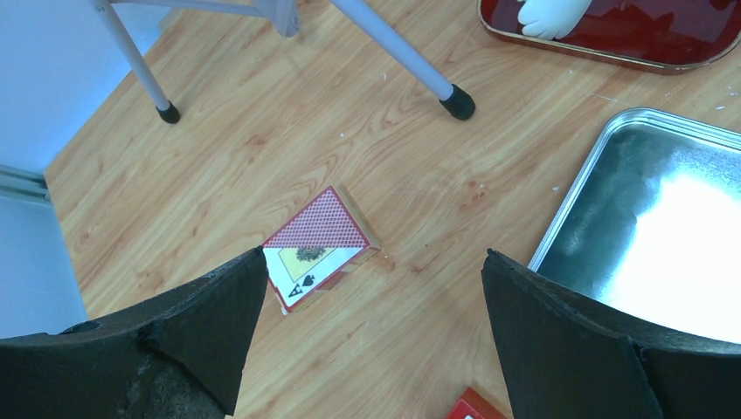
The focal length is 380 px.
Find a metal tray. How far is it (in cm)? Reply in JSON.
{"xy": [639, 248], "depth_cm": 23.6}
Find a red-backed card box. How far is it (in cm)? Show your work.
Pixel: (320, 246)
Edge pixels: (271, 283), (360, 212)
Size in the image = √((360 - 271)² + (283 - 212)²) = 114 px
Physical size ≈ 9.5 cm
Depth = focal length × physical size / size in the image = 380 × 9.5 / 114 = 31.7 cm
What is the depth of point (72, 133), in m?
0.519
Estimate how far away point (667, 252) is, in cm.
23.0
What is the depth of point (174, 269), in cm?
39.1
